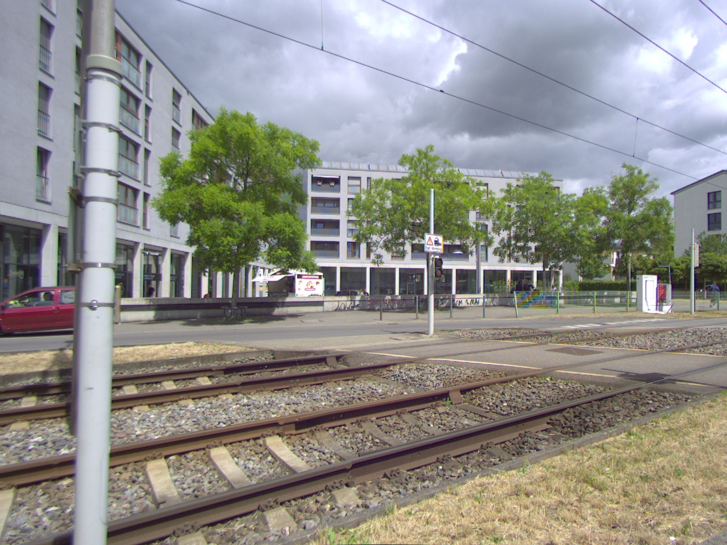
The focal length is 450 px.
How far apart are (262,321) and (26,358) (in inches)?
332

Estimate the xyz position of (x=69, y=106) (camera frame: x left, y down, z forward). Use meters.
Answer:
(1.09, -0.59, 1.72)

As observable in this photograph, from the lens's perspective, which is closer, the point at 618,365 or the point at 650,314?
the point at 618,365

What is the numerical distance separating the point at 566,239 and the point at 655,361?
19.9 m

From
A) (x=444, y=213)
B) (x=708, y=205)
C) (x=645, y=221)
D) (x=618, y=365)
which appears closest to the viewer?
(x=618, y=365)

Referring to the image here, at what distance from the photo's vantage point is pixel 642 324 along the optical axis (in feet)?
48.5

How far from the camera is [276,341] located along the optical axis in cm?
1079

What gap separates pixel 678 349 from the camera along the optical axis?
9033 millimetres

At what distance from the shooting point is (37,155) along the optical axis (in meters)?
21.2

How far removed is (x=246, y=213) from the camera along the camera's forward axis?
15379 millimetres

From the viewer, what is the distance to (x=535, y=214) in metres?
24.7

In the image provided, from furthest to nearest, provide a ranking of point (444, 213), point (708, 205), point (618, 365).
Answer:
point (708, 205) > point (444, 213) > point (618, 365)

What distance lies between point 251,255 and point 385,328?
5715 millimetres

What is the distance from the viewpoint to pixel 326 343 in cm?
1078

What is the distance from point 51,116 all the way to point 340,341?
9450mm

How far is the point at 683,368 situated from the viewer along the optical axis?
23.5 feet

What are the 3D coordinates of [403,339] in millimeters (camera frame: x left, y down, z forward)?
(-1030, 1624, 11290)

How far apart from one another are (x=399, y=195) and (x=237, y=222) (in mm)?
8149

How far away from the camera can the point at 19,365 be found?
820 centimetres

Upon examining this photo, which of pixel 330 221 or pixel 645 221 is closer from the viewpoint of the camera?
pixel 645 221

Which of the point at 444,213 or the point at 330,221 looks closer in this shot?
the point at 444,213

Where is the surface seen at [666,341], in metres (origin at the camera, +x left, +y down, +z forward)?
(-7.34, 1.61, 10.44)

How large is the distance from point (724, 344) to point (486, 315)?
343 inches
